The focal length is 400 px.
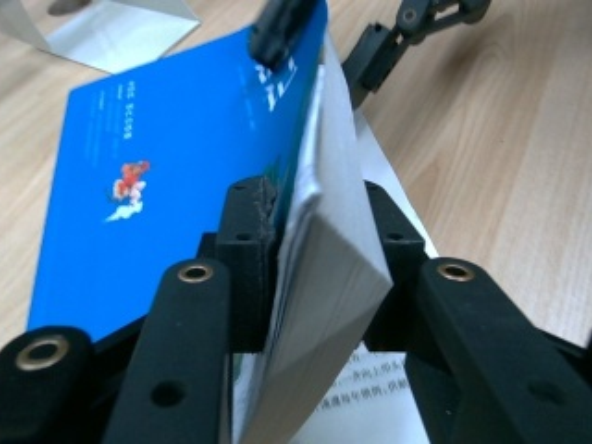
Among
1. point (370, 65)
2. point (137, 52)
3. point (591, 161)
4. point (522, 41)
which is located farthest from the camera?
point (137, 52)

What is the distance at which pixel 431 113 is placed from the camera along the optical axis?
0.241 metres

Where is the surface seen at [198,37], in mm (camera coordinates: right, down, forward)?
(-80, -151, 324)

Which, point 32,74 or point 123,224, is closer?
point 123,224

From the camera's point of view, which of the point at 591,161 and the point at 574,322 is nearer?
the point at 574,322

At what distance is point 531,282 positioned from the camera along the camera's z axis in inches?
6.87

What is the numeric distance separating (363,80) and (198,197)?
8.4 centimetres

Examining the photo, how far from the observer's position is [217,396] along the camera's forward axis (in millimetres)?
47

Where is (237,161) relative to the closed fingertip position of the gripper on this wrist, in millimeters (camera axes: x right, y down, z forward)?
(-29, -34, 60)

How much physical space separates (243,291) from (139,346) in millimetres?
27

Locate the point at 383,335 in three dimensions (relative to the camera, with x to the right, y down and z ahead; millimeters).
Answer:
(18, 24, 84)

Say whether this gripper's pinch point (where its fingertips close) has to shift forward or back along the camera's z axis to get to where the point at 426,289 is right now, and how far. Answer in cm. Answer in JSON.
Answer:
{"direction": "back", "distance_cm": 4.3}

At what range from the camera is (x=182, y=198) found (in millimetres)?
172

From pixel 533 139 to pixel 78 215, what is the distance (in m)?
0.237

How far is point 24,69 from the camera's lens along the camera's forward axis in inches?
13.00

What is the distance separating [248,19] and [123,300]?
269 mm

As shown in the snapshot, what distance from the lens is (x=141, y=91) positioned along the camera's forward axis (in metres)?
0.225

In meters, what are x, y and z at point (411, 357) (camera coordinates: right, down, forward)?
(0.023, 0.027, 0.082)

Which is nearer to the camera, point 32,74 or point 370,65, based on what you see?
point 370,65

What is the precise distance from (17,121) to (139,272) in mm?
216

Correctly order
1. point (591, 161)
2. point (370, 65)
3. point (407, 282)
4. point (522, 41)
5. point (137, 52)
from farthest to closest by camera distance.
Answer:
point (137, 52) > point (522, 41) > point (591, 161) > point (370, 65) > point (407, 282)

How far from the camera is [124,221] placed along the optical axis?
0.571ft

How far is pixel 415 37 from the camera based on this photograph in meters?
0.166

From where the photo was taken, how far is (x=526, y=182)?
205mm

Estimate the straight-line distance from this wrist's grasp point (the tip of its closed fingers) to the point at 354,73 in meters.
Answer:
0.087

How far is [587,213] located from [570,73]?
10.8 cm

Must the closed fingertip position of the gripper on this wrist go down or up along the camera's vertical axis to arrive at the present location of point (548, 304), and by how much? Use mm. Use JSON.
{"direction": "down", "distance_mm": 26}
